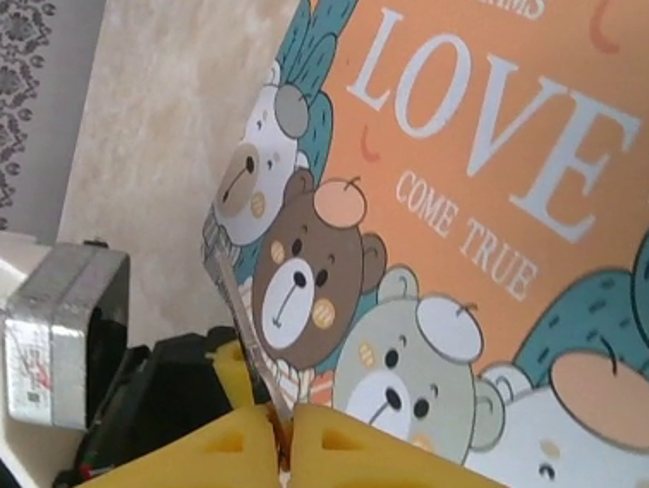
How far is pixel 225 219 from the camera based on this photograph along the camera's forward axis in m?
0.23

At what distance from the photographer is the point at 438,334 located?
0.483ft

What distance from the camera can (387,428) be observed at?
0.509 ft

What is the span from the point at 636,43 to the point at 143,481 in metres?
0.11

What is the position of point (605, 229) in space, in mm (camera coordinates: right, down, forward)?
(49, -3, 121)

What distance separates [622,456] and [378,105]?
9.8cm

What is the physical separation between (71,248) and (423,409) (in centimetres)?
12.1

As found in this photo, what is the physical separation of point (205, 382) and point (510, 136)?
0.466 ft

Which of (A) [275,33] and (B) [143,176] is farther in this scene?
(B) [143,176]

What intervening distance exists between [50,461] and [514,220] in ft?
0.51

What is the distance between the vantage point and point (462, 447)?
0.14 m

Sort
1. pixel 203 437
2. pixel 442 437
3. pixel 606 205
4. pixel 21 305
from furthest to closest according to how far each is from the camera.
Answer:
1. pixel 21 305
2. pixel 442 437
3. pixel 606 205
4. pixel 203 437

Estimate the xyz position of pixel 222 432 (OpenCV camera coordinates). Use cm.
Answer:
(-1.3, 2.3, 8.4)

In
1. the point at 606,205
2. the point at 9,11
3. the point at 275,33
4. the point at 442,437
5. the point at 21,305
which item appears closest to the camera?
the point at 606,205

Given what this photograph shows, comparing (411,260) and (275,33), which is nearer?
(411,260)

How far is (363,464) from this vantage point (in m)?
0.08

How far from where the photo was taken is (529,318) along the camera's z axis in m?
0.13

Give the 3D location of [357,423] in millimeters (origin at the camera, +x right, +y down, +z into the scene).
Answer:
(4, 22, 87)

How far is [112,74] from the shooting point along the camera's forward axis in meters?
0.60

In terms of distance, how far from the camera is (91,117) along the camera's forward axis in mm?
630

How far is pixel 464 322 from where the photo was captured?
0.468ft

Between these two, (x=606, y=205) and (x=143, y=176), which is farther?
(x=143, y=176)

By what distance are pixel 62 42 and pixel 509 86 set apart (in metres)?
0.68
